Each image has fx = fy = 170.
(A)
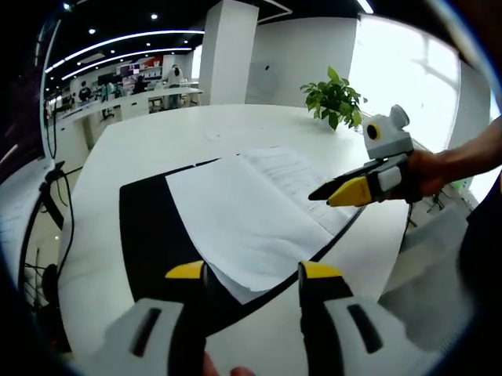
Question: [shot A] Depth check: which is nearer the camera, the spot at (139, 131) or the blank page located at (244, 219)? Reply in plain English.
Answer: the blank page located at (244, 219)

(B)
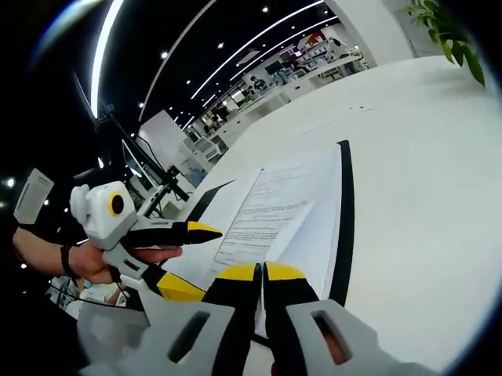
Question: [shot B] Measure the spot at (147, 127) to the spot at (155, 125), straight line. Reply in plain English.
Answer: Around 272 millimetres.

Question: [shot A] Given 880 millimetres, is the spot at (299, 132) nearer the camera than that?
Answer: yes

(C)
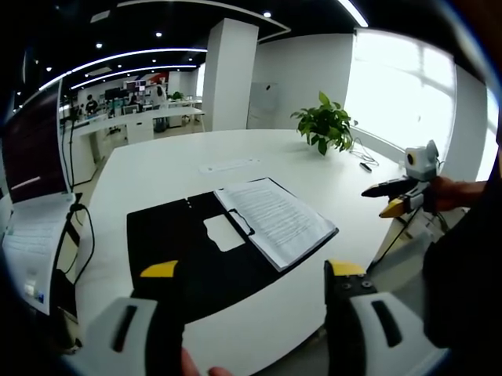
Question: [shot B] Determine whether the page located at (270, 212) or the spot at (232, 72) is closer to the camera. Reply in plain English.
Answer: The page located at (270, 212) is closer.

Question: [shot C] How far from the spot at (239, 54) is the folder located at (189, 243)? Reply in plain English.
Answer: Best guess: 3123 millimetres.

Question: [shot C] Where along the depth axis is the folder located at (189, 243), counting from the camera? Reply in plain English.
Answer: 322 millimetres.

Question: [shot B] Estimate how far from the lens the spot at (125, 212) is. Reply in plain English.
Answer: Depth: 155 millimetres.

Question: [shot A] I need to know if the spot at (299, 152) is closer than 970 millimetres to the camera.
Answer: yes

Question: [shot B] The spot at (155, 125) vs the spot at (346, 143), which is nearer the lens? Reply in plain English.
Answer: The spot at (346, 143) is nearer the lens.

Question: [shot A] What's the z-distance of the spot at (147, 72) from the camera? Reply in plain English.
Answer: The camera is 4815 millimetres from the spot at (147, 72).

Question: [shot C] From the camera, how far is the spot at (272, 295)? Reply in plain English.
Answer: 247 millimetres or so.

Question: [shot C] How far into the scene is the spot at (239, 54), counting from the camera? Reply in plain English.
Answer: 2206 millimetres or so.

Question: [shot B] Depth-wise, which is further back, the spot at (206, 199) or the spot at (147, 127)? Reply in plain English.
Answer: The spot at (147, 127), I'd say.

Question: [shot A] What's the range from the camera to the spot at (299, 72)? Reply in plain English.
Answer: 2290 millimetres.

